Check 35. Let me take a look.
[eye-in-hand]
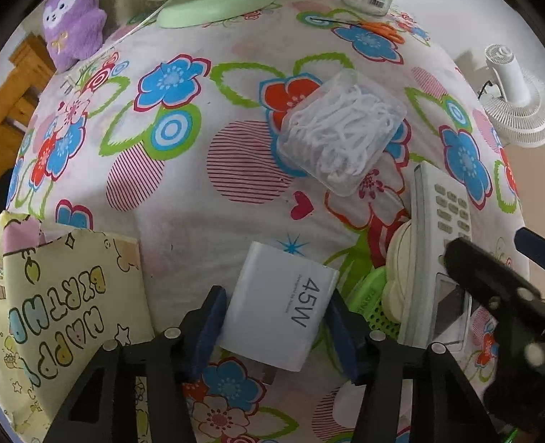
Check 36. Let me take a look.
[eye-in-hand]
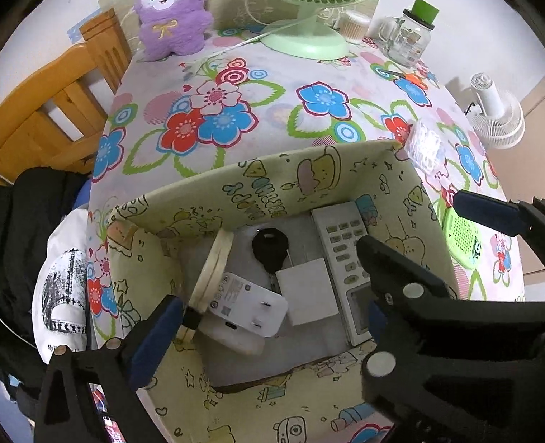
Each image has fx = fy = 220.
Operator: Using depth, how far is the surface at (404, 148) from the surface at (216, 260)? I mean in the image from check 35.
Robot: About 15.8 cm
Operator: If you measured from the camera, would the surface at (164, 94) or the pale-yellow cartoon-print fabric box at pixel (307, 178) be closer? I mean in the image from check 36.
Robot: The pale-yellow cartoon-print fabric box at pixel (307, 178)
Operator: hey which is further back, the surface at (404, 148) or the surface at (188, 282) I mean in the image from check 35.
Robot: The surface at (404, 148)
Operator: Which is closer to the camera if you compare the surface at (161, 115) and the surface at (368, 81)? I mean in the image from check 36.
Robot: The surface at (161, 115)
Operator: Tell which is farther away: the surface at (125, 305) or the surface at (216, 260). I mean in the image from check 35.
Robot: The surface at (216, 260)
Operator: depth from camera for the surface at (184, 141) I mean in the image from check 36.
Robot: About 23.1 cm
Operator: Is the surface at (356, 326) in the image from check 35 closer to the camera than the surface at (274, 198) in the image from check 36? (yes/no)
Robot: Yes
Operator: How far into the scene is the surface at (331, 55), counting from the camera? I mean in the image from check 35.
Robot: About 16.3 cm
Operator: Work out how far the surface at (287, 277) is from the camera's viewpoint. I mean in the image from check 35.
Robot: About 10.0 cm
